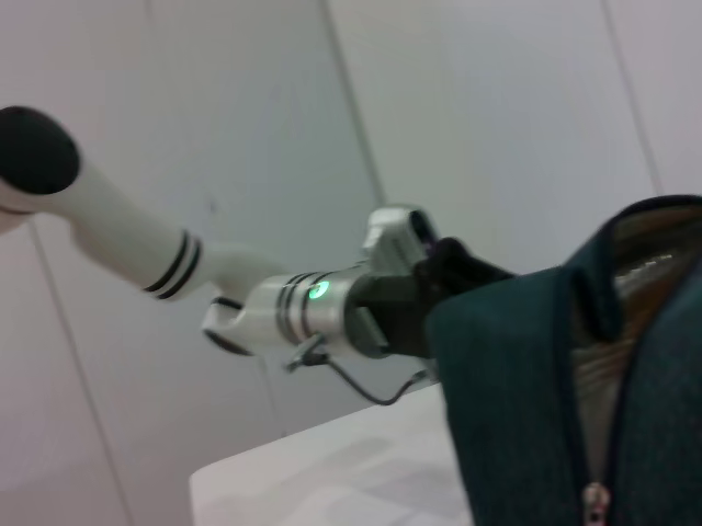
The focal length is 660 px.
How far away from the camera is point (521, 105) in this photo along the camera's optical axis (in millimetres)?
938

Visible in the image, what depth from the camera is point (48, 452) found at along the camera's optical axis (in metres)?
1.465

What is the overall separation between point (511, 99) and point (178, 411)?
1002mm

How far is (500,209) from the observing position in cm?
107.3

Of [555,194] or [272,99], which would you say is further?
[272,99]

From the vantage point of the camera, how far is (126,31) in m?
1.490

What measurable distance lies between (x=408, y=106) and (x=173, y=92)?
0.562 m

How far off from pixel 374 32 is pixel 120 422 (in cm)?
100.2

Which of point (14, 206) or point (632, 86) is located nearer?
point (14, 206)

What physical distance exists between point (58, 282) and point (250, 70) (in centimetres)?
63.6

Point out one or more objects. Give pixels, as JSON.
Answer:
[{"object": "bag", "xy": [514, 406]}]

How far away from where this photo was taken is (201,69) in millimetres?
1512

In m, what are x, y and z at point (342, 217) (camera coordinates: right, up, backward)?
(-0.037, 0.112, -1.546)

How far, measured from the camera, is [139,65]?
4.902 feet

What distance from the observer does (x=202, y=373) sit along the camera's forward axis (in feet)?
4.930

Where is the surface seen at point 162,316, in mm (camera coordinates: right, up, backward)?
(-438, -114, -1492)

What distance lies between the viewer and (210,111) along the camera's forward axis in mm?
1514

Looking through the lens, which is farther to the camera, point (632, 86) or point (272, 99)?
point (272, 99)
